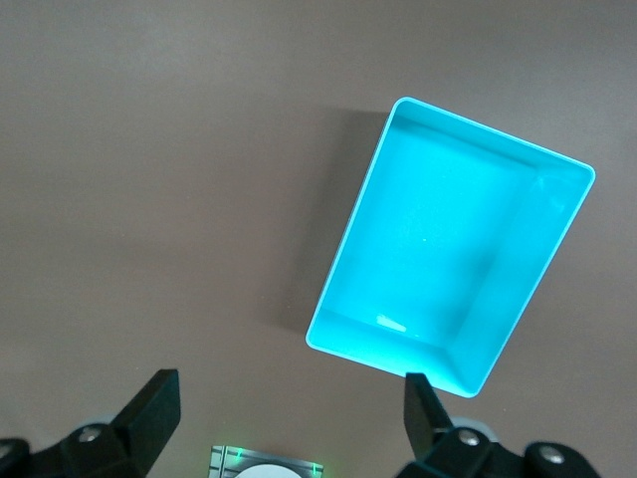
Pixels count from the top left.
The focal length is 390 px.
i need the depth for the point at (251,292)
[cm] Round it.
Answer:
roughly 58 centimeters
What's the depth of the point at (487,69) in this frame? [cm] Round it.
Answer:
roughly 49 centimeters
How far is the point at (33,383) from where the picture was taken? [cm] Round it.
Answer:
roughly 65 centimeters
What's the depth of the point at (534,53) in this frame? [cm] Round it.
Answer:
roughly 48 centimeters
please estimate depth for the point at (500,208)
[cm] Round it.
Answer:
roughly 54 centimeters
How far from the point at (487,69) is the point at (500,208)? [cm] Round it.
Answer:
roughly 18 centimeters
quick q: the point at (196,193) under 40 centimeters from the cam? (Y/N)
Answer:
N
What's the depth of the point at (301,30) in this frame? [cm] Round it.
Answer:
roughly 49 centimeters
